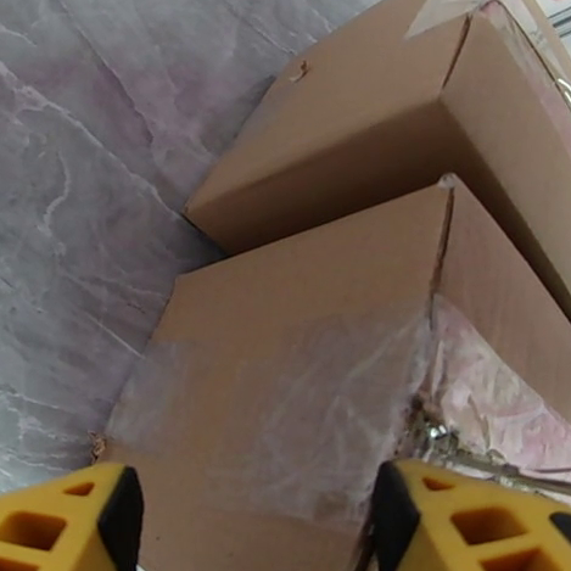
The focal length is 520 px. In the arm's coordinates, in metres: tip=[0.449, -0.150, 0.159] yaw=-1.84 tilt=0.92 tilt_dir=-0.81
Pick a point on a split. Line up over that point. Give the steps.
Split: at (447, 216)
Going straight down, the gripper lands at: (76, 410)
Error right in the picture ≈ 0.050 m
Error up in the picture ≈ 0.060 m
Picture right, in the arm's axes = (cos(yaw), sin(yaw)) = (cos(-1.84), sin(-1.84)) = (-0.266, -0.964)
Picture up, in the arm's axes = (-sin(yaw), cos(yaw)) = (0.964, -0.266)
Move = error right × picture right + error up × picture up = 0.050 × (-0.266, -0.964) + 0.060 × (0.964, -0.266) = (0.045, -0.064) m
New position = tip + move = (0.449, -0.150) + (0.045, -0.064) = (0.494, -0.214) m
Distance to move = √(0.045² + (-0.064)²) = 0.078 m
Lined up to begin with (within 0.02 m)? 0.078 ≥ 0.02, so no
